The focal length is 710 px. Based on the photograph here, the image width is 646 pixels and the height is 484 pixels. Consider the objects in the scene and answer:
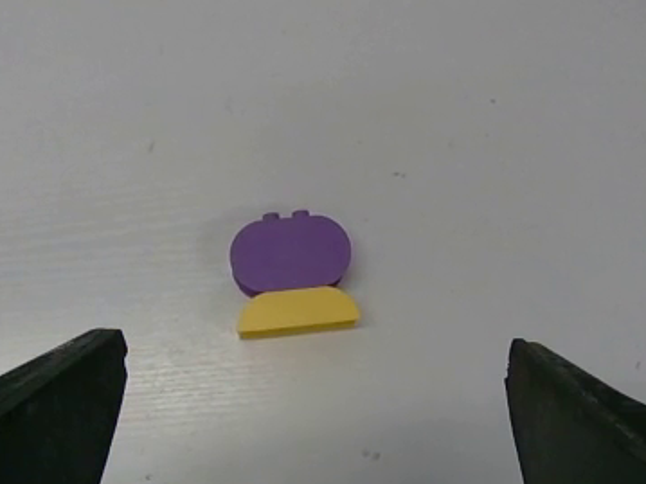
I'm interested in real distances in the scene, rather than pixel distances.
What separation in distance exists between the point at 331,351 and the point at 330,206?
8.4 centimetres

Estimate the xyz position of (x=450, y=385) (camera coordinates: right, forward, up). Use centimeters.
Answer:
(7.1, 38.9, -8.0)

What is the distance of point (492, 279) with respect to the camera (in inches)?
15.99

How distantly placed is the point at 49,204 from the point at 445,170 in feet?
0.742

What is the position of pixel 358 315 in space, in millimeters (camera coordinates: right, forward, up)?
(20, 394, -41)

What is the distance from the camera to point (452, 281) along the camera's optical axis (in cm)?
40.4

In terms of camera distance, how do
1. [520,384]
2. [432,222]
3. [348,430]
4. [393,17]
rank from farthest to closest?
[393,17] > [432,222] > [348,430] > [520,384]

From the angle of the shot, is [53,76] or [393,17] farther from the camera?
[393,17]

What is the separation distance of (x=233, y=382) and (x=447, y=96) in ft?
0.697

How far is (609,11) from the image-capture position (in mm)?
458

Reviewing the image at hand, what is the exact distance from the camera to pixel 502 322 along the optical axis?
1.314 feet

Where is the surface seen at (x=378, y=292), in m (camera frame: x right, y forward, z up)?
(0.032, 0.398, -0.029)

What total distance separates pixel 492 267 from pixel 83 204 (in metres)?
0.234

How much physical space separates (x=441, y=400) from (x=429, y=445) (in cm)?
2.5

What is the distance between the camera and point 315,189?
1.345 ft

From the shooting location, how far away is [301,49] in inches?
16.99

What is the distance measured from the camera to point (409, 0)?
17.59 inches

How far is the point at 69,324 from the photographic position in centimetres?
37.9

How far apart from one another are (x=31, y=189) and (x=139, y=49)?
103mm

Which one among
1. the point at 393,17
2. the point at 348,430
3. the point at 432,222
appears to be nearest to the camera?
the point at 348,430

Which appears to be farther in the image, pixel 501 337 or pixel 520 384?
pixel 501 337

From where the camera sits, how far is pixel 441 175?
16.50 inches

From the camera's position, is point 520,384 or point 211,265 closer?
point 520,384
